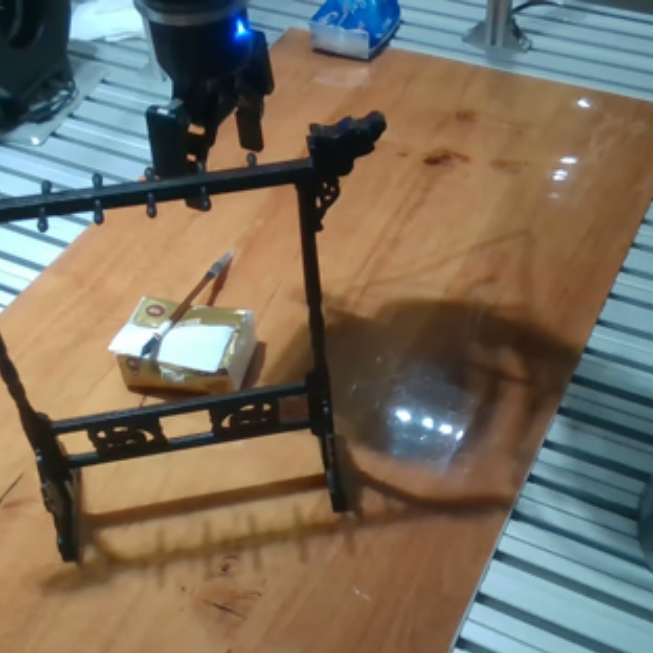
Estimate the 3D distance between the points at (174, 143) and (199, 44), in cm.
7.5
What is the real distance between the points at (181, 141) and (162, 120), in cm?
2.1
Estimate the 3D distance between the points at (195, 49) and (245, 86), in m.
0.086
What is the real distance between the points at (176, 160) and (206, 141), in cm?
3.3
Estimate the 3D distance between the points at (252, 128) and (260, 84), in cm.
3.8
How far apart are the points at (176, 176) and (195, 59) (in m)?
0.091
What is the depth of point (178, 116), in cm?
72.3
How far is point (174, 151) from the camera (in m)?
0.738
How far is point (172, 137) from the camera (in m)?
0.730
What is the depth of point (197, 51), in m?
0.709
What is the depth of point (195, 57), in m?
0.713
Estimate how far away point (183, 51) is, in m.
0.711
